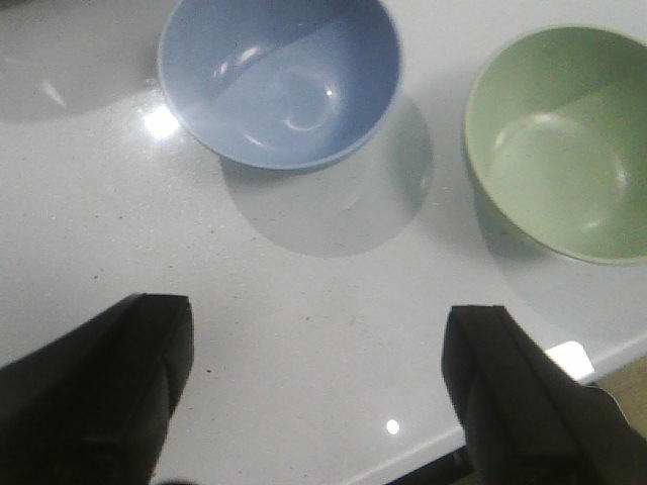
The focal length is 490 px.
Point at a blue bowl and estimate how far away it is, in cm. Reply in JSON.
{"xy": [284, 85], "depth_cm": 33.3}
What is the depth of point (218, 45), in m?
0.31
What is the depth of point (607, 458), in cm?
6.9
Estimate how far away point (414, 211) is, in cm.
30.9
